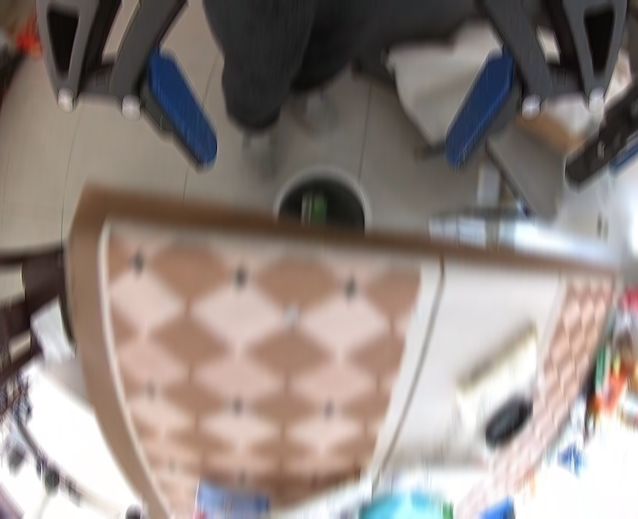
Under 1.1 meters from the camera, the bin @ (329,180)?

yes

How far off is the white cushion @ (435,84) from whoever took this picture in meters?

0.655 meters

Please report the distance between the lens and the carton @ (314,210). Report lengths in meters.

0.796 meters

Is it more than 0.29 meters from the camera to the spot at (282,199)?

yes

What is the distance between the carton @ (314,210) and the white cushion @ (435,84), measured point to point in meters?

0.554 meters

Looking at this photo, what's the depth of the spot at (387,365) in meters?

0.239 meters

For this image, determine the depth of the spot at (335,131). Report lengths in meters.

0.890 meters

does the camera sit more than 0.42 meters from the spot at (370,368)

no

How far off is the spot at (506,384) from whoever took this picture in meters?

0.286 meters

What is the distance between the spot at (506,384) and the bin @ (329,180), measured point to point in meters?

0.609 meters

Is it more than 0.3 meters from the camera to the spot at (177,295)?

no

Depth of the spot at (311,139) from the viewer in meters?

0.880 meters

